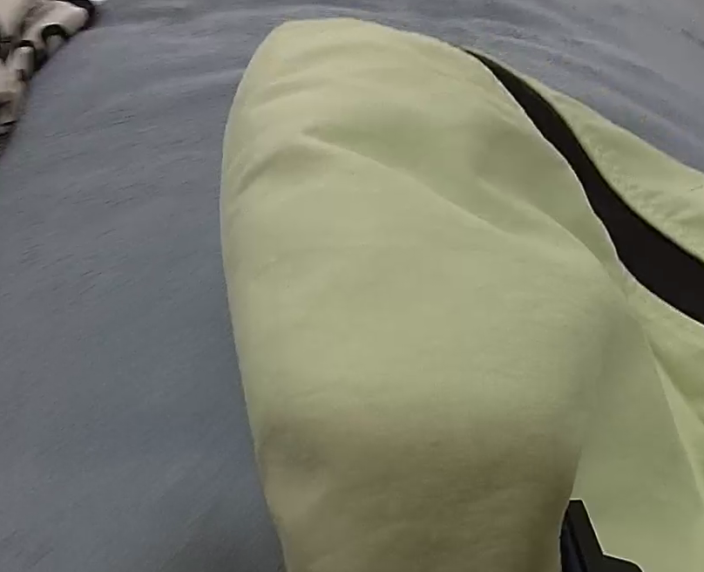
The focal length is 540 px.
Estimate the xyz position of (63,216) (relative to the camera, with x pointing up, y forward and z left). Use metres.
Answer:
(0.041, 0.248, 0.150)

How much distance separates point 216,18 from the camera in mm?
368

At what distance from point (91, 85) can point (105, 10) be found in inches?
4.69

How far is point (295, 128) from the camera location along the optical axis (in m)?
0.149

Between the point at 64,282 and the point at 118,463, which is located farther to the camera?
the point at 64,282

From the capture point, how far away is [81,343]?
20.5 centimetres

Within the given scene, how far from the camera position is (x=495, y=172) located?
0.501ft

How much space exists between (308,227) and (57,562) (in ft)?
0.473

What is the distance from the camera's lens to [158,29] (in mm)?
357

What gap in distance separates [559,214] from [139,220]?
18.9 cm

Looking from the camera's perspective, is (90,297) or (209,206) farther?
(209,206)

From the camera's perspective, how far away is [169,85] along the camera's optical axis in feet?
1.025

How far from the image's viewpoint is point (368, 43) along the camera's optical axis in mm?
179

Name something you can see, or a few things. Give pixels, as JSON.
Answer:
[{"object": "light green garment", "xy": [429, 277]}]

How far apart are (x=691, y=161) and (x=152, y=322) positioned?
0.342 meters

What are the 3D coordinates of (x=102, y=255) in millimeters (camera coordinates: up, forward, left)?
(18, 233, 118)

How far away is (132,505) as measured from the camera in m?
0.165

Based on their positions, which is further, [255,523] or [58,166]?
[58,166]
